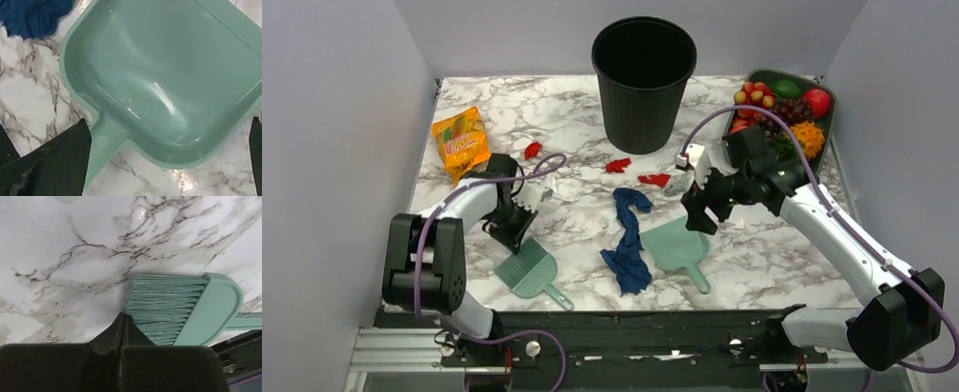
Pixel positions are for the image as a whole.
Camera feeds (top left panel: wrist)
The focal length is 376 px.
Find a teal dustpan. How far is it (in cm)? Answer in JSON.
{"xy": [172, 66], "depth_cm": 29.0}
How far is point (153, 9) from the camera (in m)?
0.28
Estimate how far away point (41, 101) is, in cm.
30.5
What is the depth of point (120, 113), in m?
0.29
